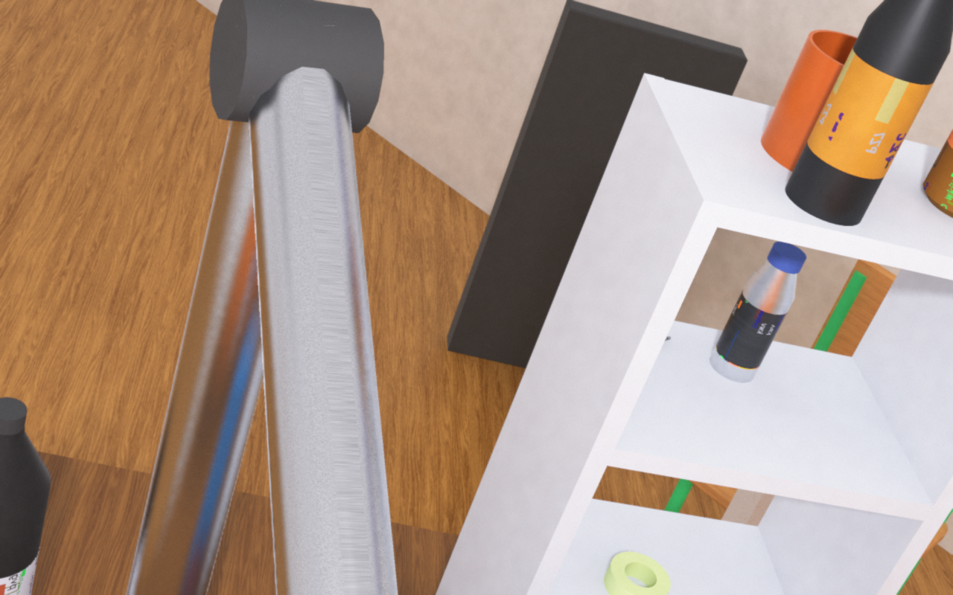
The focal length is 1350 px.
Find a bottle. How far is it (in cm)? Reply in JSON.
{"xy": [758, 314], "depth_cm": 115.9}
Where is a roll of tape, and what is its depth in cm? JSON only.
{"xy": [637, 570], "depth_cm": 128.3}
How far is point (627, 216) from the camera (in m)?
1.08
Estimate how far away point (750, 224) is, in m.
0.95
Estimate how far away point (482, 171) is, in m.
4.22
